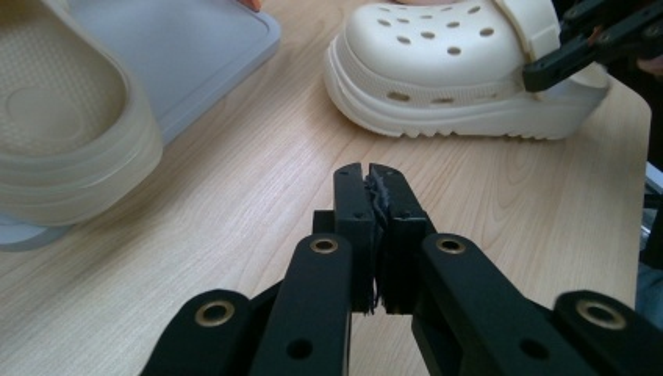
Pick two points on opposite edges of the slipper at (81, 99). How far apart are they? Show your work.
True size ≈ 9.1 cm
Endpoints: (81, 30), (81, 220)
Size in the image = 220 - 30 = 190 px
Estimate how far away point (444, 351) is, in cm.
6.9
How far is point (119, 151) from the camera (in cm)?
15.2
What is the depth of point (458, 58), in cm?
23.0
